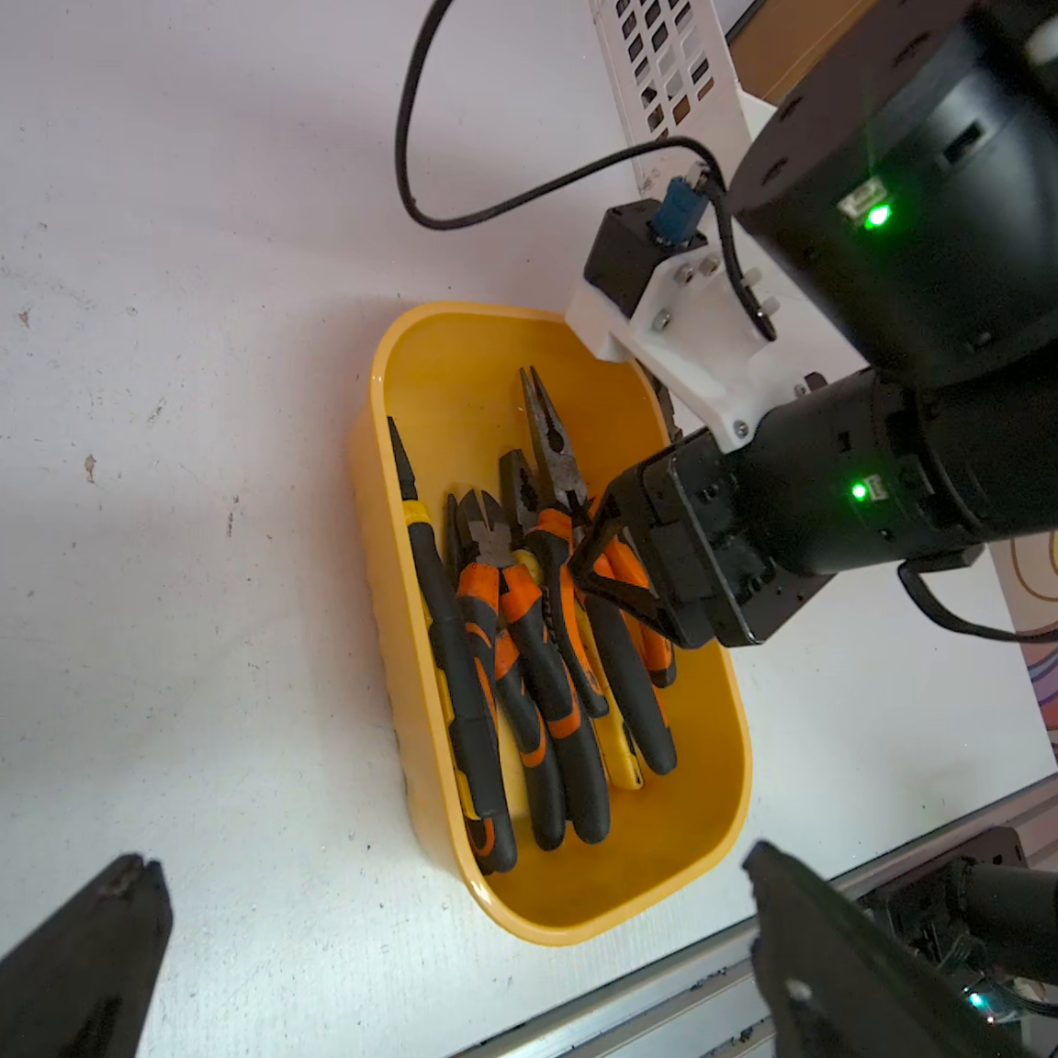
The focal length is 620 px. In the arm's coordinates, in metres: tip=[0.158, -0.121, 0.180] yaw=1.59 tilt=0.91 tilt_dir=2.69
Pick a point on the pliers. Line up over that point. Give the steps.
Pliers: at (479, 557)
Going straight down, the gripper lands at: (222, 812)
Offset right in the image ≈ 0.098 m
Offset up in the image ≈ 0.101 m
Image right, in the arm's axes = (cos(yaw), sin(yaw)) = (cos(1.59), sin(1.59)) = (-0.019, 1.000)
Image up, in the arm's axes = (-sin(yaw), cos(yaw)) = (-1.000, -0.019)
Move = offset right × image right + offset up × image up = 0.098 × (-0.019, 1.000) + 0.101 × (-1.000, -0.019) = (-0.103, 0.096) m
Goal = tip + move = (0.158, -0.121) + (-0.103, 0.096) = (0.055, -0.025) m
Distance to move = √((-0.103)² + 0.096²) = 0.141 m
Lined up to begin with (within 0.02 m)? 0.141 ≥ 0.02, so no
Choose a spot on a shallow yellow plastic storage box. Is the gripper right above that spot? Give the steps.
Shallow yellow plastic storage box: at (455, 350)
Going straight down, the gripper lands at: (222, 812)
Offset right in the image ≈ 0.080 m
Offset up in the image ≈ 0.193 m
Image right, in the arm's axes = (cos(yaw), sin(yaw)) = (cos(1.59), sin(1.59)) = (-0.019, 1.000)
Image up, in the arm's axes = (-sin(yaw), cos(yaw)) = (-1.000, -0.019)
Move = offset right × image right + offset up × image up = 0.080 × (-0.019, 1.000) + 0.193 × (-1.000, -0.019) = (-0.195, 0.076) m
Goal = tip + move = (0.158, -0.121) + (-0.195, 0.076) = (-0.037, -0.045) m
Distance to move = √((-0.195)² + 0.076²) = 0.209 m
Lined up (within 0.02 m)? 0.209 ≥ 0.02, so no
